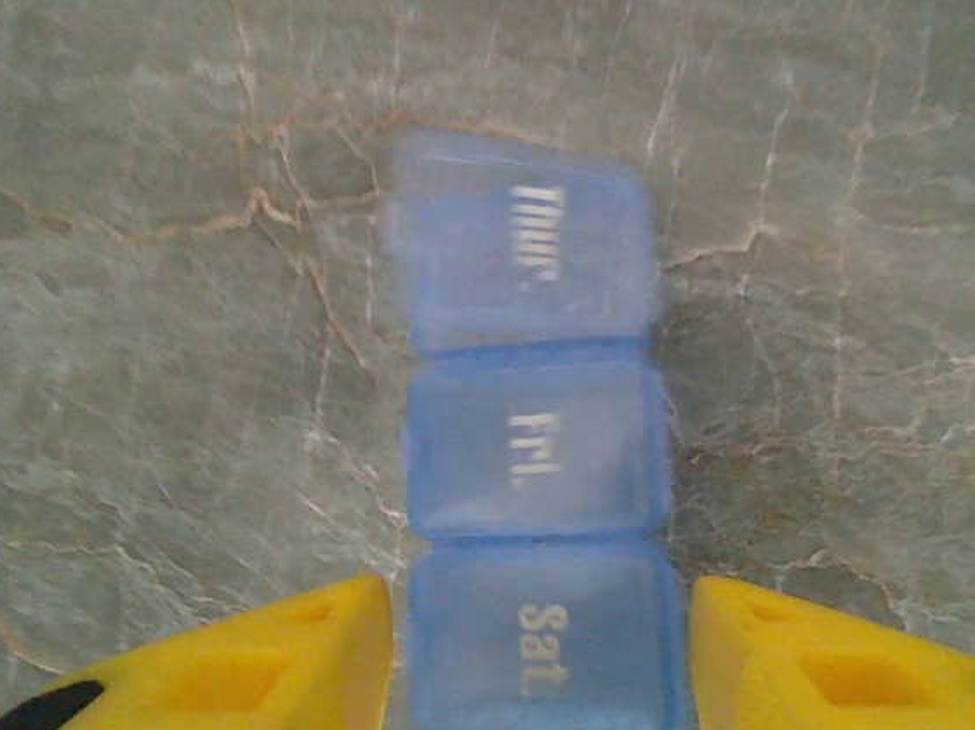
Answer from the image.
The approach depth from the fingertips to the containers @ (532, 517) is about 1.2 centimeters.
